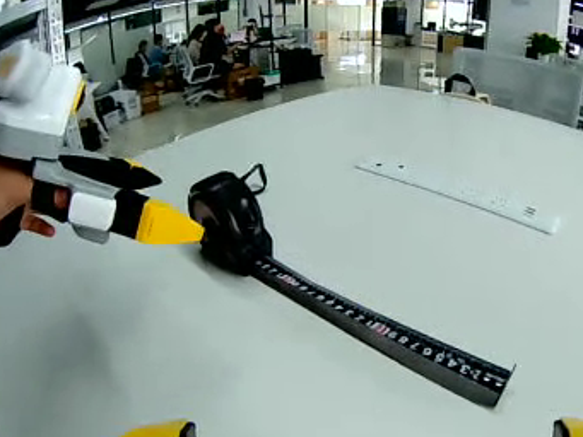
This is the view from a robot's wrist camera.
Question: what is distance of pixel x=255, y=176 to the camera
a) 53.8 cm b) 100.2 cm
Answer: a)

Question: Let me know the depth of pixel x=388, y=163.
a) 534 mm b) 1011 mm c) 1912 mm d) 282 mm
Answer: a)

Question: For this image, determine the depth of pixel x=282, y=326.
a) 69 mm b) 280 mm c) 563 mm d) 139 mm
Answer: b)

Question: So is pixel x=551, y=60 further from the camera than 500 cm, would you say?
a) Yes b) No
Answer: b)

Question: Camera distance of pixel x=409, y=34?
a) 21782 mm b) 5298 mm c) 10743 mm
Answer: b)

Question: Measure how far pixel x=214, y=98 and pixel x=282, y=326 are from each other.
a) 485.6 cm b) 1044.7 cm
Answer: a)

